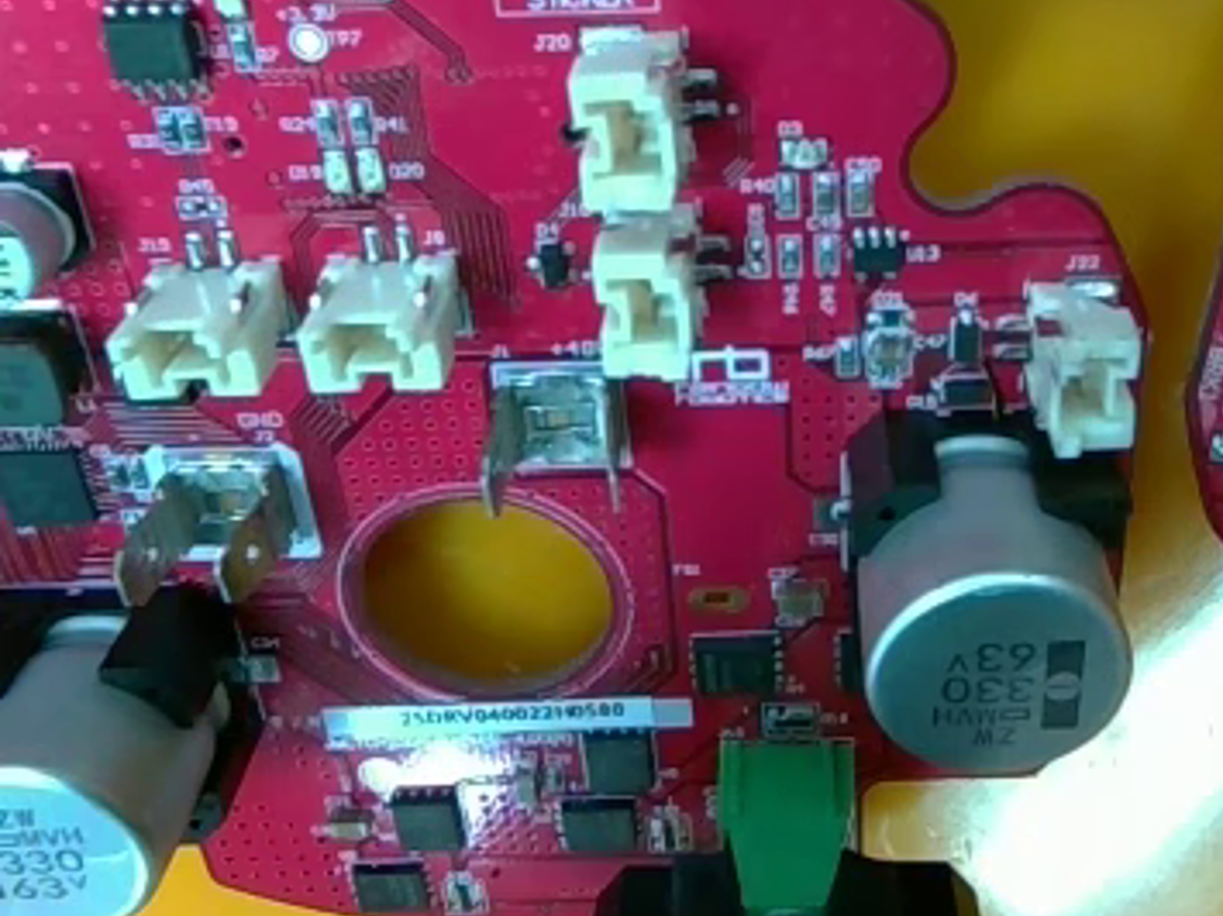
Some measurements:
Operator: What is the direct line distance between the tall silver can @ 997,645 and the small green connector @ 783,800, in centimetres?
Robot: It comes to 2.6 cm.
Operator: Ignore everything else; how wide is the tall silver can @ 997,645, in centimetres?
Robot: Around 1.5 cm across.
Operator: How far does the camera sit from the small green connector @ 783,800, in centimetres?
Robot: 9.5 cm or so.
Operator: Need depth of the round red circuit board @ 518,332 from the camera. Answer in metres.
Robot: Somewhere near 0.087 m.
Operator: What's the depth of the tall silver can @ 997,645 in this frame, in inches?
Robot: Roughly 3.1 in.
